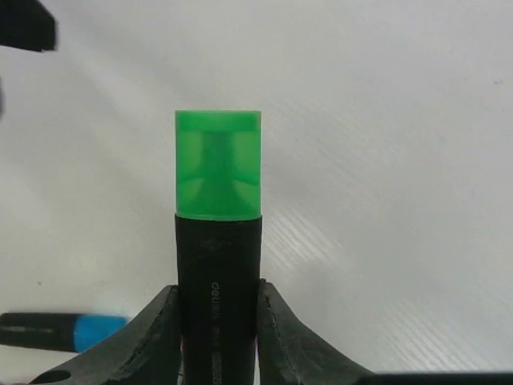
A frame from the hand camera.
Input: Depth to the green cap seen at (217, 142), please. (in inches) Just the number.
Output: 4.8
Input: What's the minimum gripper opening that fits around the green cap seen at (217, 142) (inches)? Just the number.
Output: 1.0
